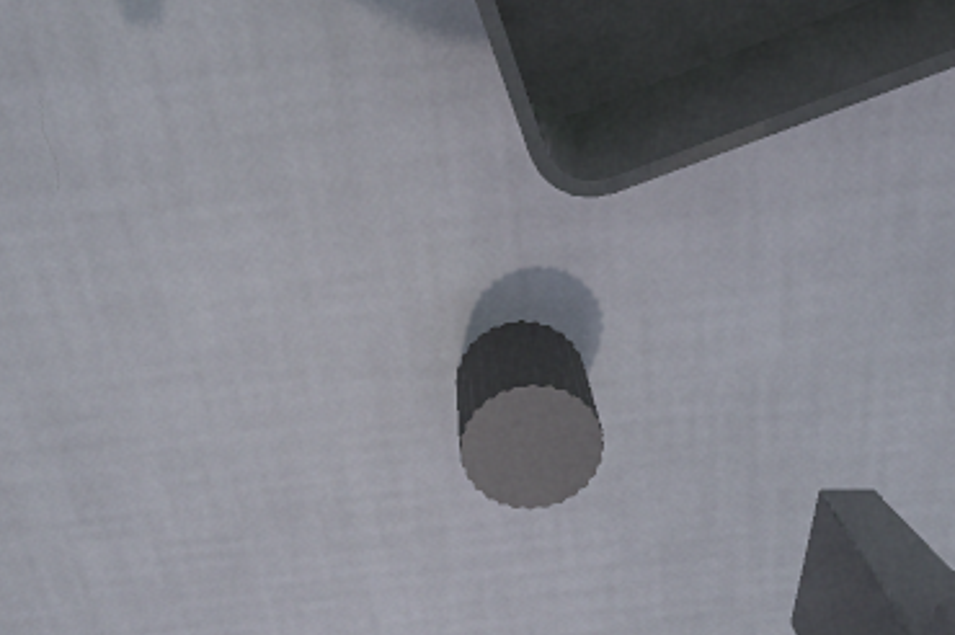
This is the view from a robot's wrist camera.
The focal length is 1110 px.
<question>Please find the distance between the cap seen at (527,416) and the gripper's fingertips.
(A) 8 centimetres (B) 15 centimetres (C) 29 centimetres (D) 55 centimetres</question>
<answer>A</answer>
